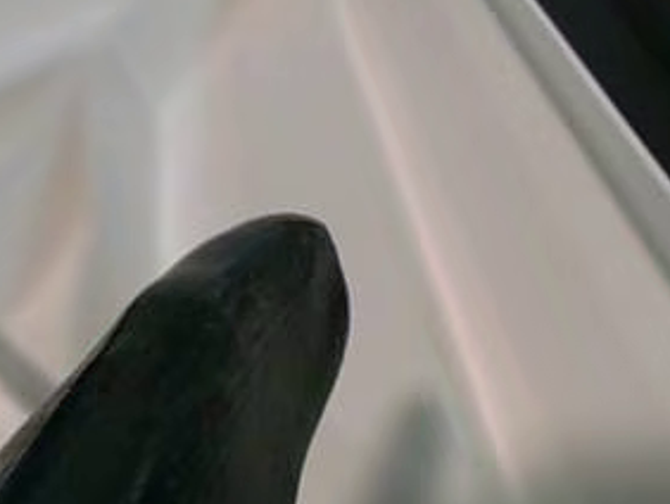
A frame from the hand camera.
**Between the spot at pixel (443,460) and the spot at pixel (393,63), which is further from where the shot was taken?**
I think the spot at pixel (393,63).

**What is the distance between the camera and the spot at pixel (310,324) (centimeters)?**
About 10 centimeters.

**farther from camera: the spot at pixel (272,3) than the spot at pixel (340,127)? Yes or no?**
Yes.

**How far back from the lens is the spot at pixel (234,462) (centimeters)?**
It's roughly 8 centimeters from the lens.

**If you measured straight from the spot at pixel (310,324) to the spot at pixel (272,3) with a ruler, what would you get (centimeters)?**
Straight line: 22 centimeters.

**How far from the camera would you say the spot at pixel (604,262) is (centimeters)?**
The spot at pixel (604,262) sits about 17 centimeters away.

